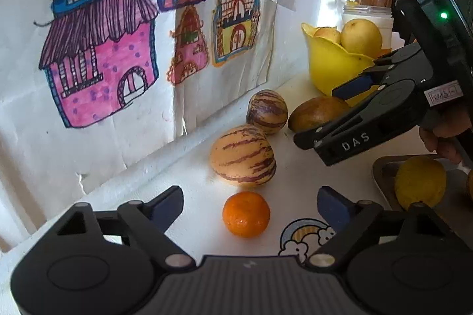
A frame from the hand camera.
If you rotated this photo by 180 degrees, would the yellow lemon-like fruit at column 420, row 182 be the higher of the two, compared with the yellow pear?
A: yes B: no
A: yes
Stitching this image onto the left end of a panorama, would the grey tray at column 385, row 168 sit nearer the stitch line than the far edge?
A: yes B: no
A: yes
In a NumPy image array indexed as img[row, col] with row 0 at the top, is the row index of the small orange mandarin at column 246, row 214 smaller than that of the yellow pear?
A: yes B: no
B: no
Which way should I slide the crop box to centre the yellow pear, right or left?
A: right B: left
A: right
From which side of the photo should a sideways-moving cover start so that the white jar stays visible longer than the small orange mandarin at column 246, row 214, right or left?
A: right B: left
B: left
